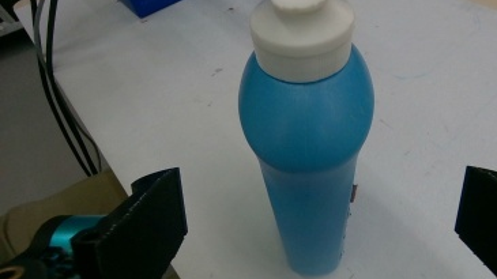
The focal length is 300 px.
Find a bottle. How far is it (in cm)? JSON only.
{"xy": [305, 94], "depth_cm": 10.1}
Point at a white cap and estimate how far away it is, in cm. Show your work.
Pixel: (301, 26)
Edges: (253, 40), (350, 40)
Apparent size = 350 - 253 = 97 px
Actual size ≈ 3.1 cm
Depth = focal length × actual size / apparent size = 300 × 3.1 / 97 = 9.6 cm
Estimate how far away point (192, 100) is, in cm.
34.7
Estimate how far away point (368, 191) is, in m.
0.265
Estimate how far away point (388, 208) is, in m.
0.254
